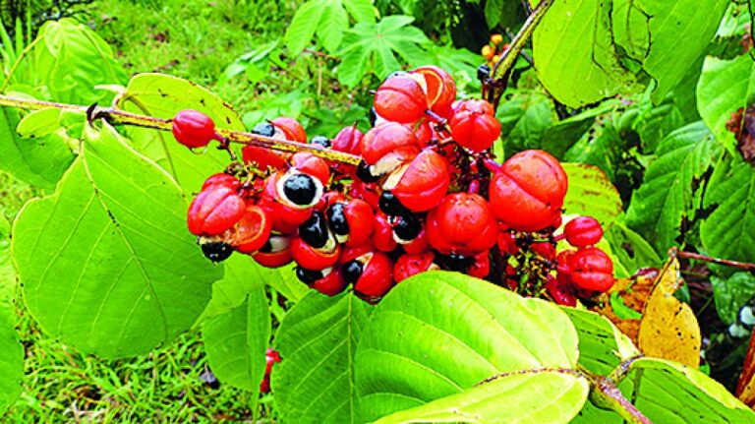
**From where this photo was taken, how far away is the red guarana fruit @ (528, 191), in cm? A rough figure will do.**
31

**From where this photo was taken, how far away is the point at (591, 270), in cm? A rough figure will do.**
34

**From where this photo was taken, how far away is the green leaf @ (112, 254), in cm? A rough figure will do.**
35

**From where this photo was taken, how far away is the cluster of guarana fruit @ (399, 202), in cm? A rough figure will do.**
32

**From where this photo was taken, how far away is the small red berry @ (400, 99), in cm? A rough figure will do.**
34

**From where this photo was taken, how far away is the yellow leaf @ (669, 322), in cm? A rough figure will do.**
32

